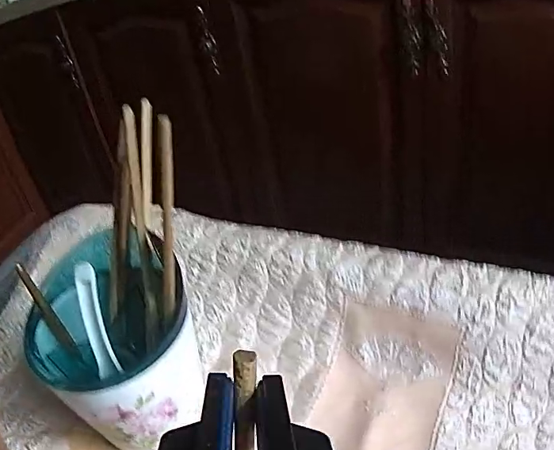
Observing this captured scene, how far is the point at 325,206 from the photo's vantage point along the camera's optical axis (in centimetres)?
110.6

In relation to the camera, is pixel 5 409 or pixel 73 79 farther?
pixel 73 79

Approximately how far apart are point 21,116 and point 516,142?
1289mm

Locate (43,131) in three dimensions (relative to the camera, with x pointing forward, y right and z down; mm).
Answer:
(1284, -672, -283)

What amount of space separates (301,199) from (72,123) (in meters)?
0.65

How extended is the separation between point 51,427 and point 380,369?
28.6 centimetres

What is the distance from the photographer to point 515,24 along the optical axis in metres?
0.70

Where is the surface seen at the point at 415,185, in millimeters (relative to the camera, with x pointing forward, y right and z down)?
(975, 286, -82)

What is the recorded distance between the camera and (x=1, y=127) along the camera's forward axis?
1.31 m

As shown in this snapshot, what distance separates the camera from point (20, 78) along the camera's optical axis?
118.0cm

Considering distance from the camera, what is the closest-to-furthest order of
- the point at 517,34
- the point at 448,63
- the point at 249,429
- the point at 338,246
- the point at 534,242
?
the point at 249,429, the point at 338,246, the point at 517,34, the point at 448,63, the point at 534,242

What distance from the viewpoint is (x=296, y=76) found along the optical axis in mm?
925

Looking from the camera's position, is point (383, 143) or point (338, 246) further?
point (383, 143)

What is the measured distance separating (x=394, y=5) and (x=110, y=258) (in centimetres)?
66.6

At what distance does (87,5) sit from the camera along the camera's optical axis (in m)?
0.96

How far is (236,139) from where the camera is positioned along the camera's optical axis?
1.08 meters

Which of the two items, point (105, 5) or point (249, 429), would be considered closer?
point (249, 429)

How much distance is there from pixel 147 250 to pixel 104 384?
93mm

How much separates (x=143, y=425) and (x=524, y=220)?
0.87 meters

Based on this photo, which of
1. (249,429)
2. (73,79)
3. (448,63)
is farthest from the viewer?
(73,79)

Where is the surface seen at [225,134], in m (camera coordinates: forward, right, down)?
(1.078, -0.114, -0.204)

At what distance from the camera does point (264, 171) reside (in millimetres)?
1107

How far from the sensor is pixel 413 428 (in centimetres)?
32.6
